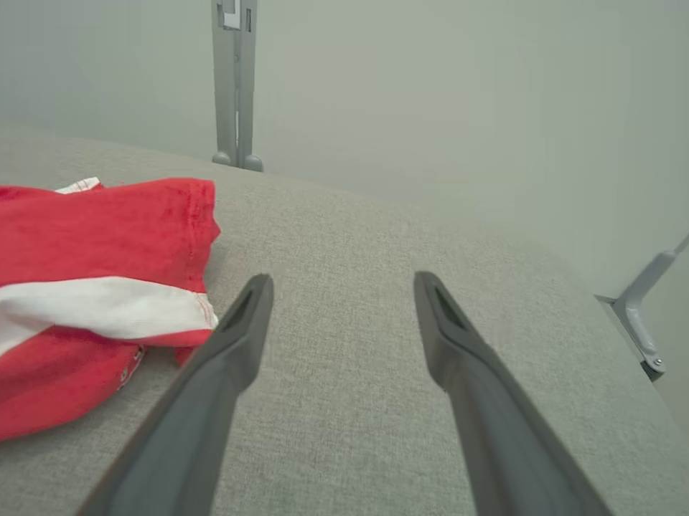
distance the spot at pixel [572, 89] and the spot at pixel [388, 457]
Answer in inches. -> 27.8 inches
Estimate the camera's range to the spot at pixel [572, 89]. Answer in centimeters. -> 62.8 centimeters
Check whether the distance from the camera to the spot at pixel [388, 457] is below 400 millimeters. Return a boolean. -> true
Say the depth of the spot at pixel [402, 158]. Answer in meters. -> 0.729 meters
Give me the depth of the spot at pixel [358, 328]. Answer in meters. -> 0.258 meters
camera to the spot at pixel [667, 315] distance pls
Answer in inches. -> 34.7 inches
